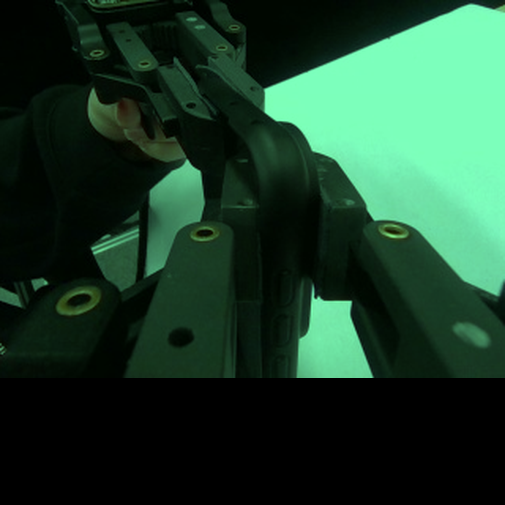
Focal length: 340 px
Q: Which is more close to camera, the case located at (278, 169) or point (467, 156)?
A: the case located at (278, 169)
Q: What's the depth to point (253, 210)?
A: about 0.077 metres
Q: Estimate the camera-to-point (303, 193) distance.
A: about 0.078 metres
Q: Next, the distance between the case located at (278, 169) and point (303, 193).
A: about 0.008 metres
